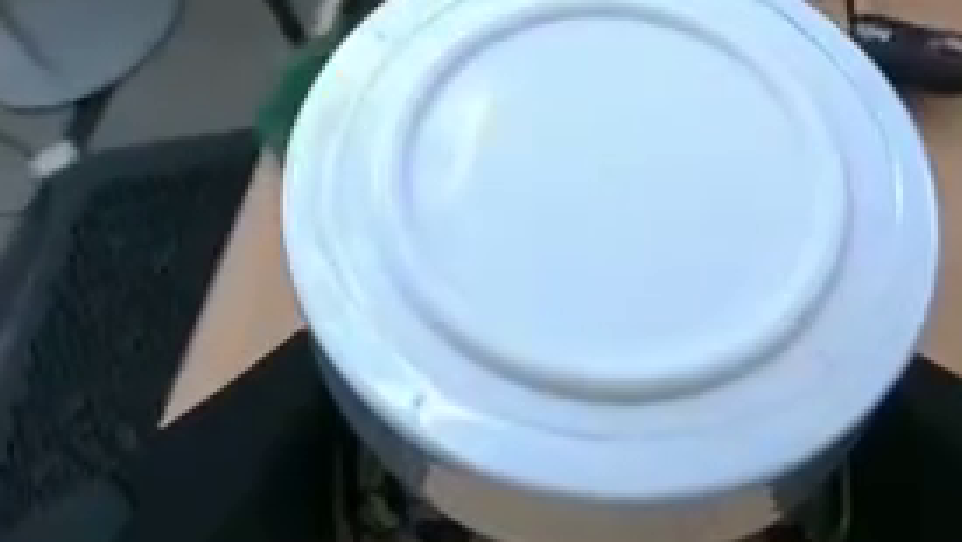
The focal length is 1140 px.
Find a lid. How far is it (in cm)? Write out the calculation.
Location: (610, 187)
Edges: (285, 220), (935, 220)
Apparent size = 935 - 285 = 650 px
True size: about 4.5 cm
Depth = focal length * true size / apparent size = 1140 * 4.5 / 650 = 7.9 cm
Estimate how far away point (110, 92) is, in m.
1.98
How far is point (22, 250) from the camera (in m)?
1.77
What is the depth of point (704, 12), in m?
0.09
